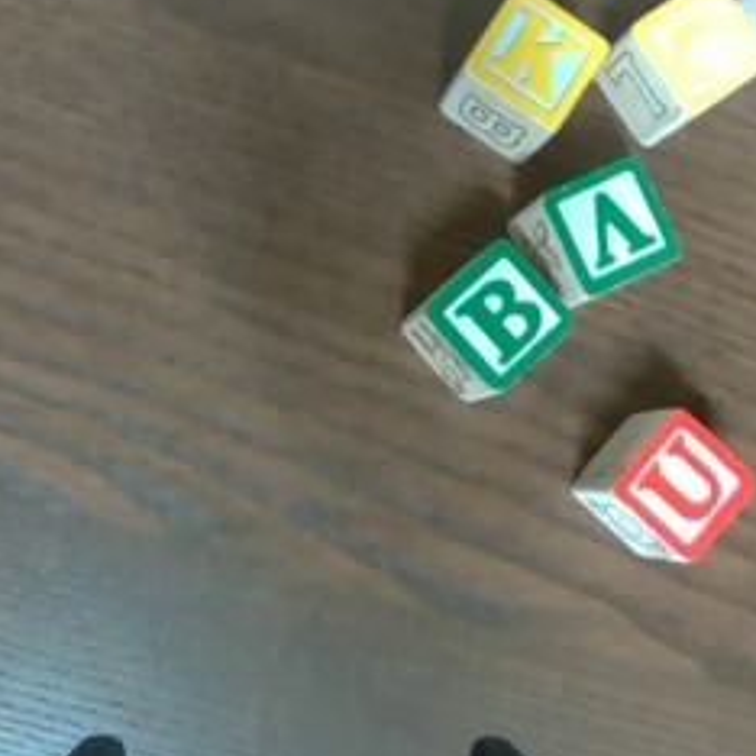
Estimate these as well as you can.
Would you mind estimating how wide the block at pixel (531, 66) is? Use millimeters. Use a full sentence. In reality, the block at pixel (531, 66) is 29 mm wide.
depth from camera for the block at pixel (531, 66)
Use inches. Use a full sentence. In this image, the depth of the block at pixel (531, 66) is roughly 10.9 in.
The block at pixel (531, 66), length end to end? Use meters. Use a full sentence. In the real world, the longest dimension of the block at pixel (531, 66) is about 0.041 m.
